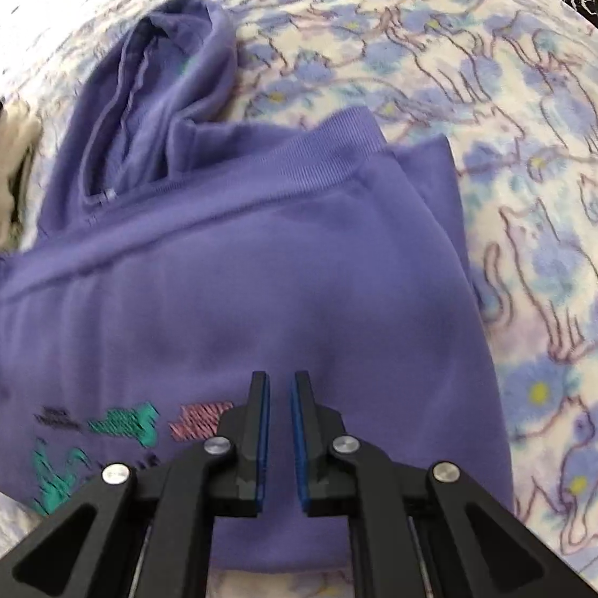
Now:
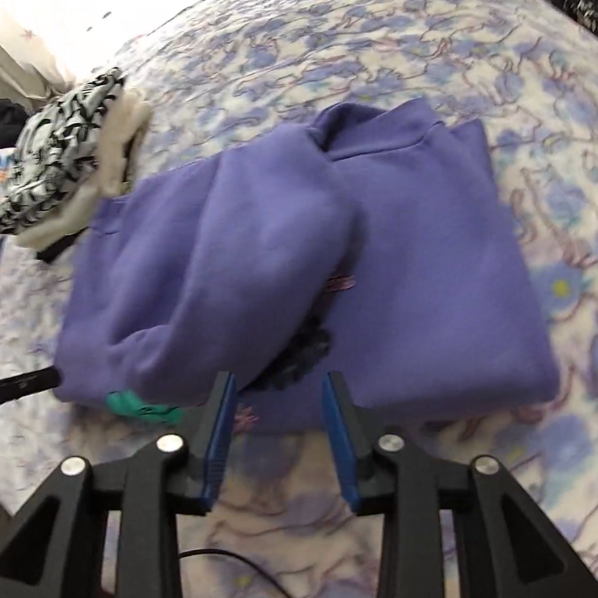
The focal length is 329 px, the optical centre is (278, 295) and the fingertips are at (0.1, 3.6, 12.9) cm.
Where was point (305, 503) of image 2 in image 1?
out of view
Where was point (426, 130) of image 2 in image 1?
[363, 160]
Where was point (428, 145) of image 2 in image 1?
[368, 188]
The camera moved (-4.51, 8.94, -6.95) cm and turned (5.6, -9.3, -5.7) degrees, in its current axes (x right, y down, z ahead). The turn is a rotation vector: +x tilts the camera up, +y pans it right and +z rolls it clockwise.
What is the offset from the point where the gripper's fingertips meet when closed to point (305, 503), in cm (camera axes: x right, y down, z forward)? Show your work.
Same point in image 1: out of view, so can't triangulate
Estimated depth ~ 20.4 cm
Right of the camera ~ 2.0 cm
Down from the camera ~ 15.1 cm
From the fingertips = (right, down, depth) - fingertips = (2.0, 15.1, 20.4) - (0.1, 3.6, 12.9) = (1.9, 11.5, 7.5) cm
Between the fingers? no
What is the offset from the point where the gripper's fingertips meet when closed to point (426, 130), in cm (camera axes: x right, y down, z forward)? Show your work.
Same point in image 1: (363, 160)
Lens distortion: too large to triangulate
Estimated depth ~ 23.7 cm
Right of the camera ~ 12.7 cm
Down from the camera ~ -14.2 cm
From the fingertips = (right, down, depth) - fingertips = (12.7, -14.2, 23.7) - (0.1, 3.6, 12.9) = (12.6, -17.8, 10.8) cm
Between the fingers? no
